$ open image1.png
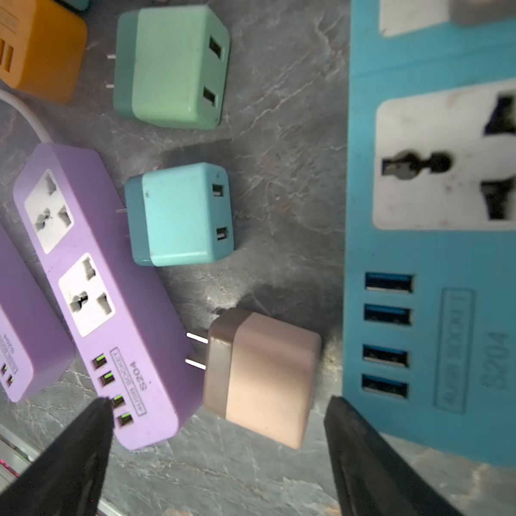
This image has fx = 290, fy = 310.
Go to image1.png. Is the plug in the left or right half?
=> left
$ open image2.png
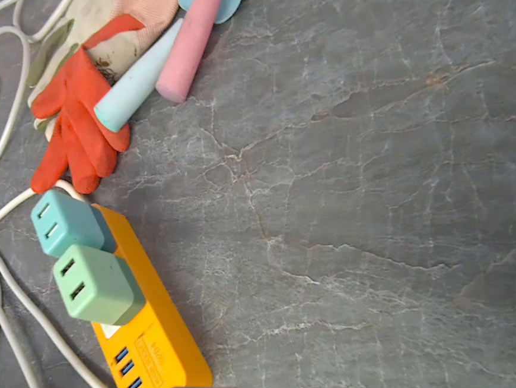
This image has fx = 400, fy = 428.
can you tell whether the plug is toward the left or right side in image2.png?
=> left
